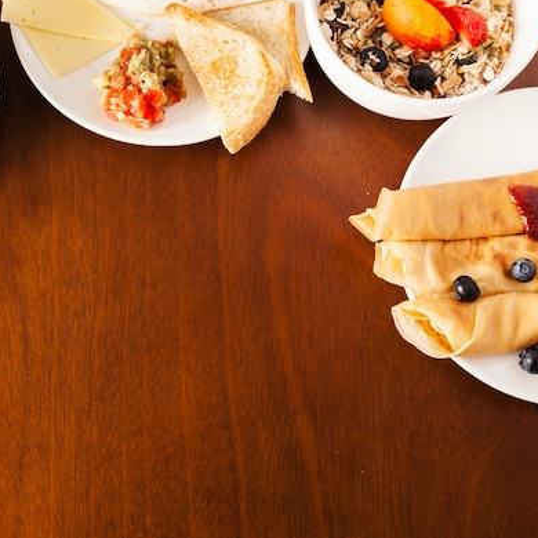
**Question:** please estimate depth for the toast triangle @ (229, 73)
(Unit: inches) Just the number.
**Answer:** 31.8

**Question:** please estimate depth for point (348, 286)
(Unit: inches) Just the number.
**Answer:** 31.6

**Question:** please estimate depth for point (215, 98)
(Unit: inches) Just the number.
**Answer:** 31.7

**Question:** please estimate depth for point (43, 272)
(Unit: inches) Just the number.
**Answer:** 31.4

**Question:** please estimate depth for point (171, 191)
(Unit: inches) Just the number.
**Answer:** 32.0

